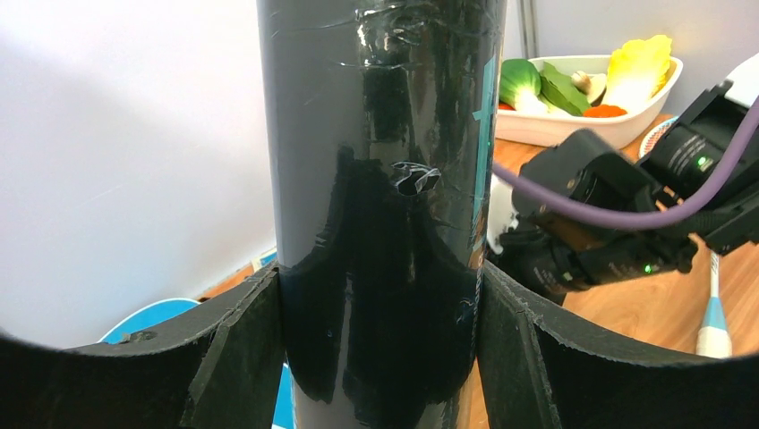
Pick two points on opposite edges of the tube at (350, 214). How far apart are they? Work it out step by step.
True size ~ 5.7 cm
Edges: (276, 214), (485, 214)
Size in the image = 485 - 276 = 209 px
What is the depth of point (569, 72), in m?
0.87
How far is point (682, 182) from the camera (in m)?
0.25
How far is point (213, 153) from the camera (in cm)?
66.7
